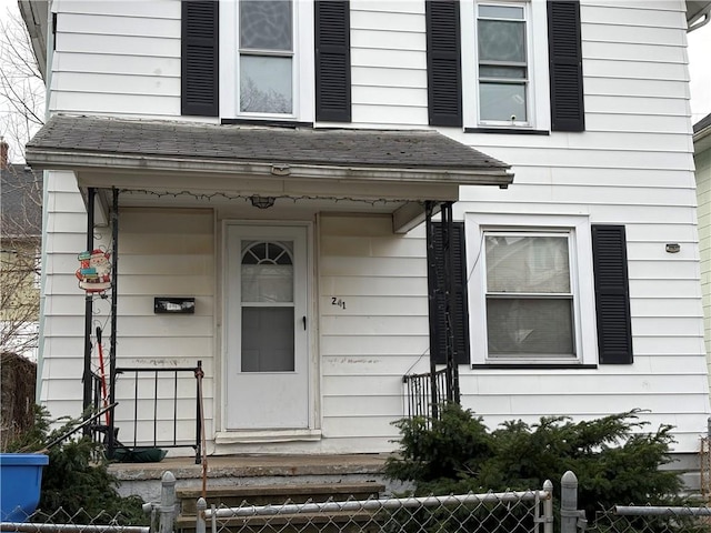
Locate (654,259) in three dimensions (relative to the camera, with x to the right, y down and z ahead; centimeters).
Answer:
(296, -7, 880)

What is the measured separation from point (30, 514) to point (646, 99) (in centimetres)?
704

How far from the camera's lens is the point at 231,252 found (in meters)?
8.14

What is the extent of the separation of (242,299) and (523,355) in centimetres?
274

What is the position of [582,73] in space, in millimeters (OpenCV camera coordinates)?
(2283, -1937, 8930)

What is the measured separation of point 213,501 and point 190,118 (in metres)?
3.75

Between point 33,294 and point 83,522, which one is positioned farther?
point 33,294

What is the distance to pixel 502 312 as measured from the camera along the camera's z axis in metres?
8.57

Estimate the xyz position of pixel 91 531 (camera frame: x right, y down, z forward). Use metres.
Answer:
(-1.06, 1.06, 3.56)

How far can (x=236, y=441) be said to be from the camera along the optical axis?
7.82 metres

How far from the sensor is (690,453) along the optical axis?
8.50 metres

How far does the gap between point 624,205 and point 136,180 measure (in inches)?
188

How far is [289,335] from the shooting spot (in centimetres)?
820

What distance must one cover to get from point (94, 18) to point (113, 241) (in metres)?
2.50

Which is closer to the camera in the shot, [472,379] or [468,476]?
[468,476]

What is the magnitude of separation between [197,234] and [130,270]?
67 cm

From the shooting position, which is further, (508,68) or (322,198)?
(508,68)

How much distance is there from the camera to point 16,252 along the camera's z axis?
1803 cm

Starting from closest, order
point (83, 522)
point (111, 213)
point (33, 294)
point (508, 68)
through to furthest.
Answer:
1. point (83, 522)
2. point (111, 213)
3. point (508, 68)
4. point (33, 294)

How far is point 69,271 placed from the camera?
7.80 meters

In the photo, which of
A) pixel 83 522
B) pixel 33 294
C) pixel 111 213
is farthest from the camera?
pixel 33 294

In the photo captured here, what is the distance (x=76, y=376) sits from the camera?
7.66 metres

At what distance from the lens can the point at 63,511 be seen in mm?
4898
